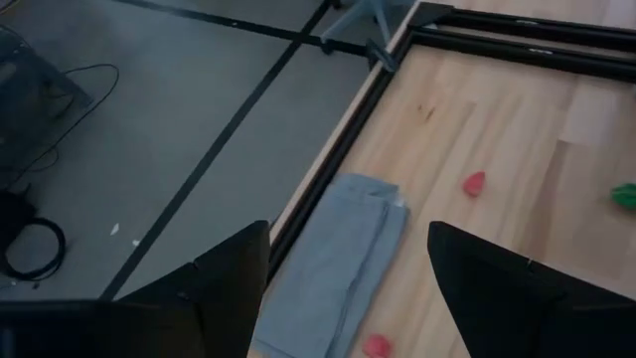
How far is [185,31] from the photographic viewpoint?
7.681ft

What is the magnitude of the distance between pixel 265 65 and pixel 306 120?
0.56 metres

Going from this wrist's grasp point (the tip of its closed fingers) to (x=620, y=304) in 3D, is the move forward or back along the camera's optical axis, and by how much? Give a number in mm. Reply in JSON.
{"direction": "back", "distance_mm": 55}

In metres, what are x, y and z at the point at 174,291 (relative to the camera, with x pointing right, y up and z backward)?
(-0.028, -0.021, -0.061)

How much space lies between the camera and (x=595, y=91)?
434mm

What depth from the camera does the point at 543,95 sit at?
451 millimetres

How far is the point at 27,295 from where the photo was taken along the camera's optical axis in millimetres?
1567

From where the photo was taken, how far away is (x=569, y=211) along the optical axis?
0.37m

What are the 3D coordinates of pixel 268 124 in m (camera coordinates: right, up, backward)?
(-0.274, 0.304, -1.713)

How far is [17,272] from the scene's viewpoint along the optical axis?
1477mm

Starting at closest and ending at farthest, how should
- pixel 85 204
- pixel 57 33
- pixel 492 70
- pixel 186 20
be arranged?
pixel 492 70
pixel 85 204
pixel 186 20
pixel 57 33

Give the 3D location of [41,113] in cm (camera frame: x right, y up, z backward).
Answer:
(-198.0, 48.3, -225.8)

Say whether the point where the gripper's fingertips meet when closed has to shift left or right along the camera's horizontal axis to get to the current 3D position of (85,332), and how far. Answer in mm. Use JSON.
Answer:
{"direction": "left", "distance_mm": 36}

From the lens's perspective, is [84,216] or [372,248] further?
[84,216]

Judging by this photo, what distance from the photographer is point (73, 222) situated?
1.72 metres

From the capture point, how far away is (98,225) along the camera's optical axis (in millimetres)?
1668

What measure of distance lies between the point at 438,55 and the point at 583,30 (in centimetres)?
19.9

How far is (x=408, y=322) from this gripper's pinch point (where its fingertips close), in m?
0.30

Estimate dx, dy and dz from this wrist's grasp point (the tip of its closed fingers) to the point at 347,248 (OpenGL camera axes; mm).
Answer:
(24, -64, -296)

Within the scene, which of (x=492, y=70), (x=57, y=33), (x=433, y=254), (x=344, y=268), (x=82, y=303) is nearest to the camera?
(x=82, y=303)

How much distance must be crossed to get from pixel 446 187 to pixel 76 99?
2.67 meters

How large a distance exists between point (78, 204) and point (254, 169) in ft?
3.47

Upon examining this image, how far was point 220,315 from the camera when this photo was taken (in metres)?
0.07

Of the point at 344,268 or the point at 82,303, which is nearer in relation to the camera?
the point at 82,303

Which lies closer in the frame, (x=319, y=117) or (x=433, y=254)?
(x=433, y=254)

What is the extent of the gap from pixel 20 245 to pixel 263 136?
4.708 ft

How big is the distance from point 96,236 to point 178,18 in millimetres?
1731
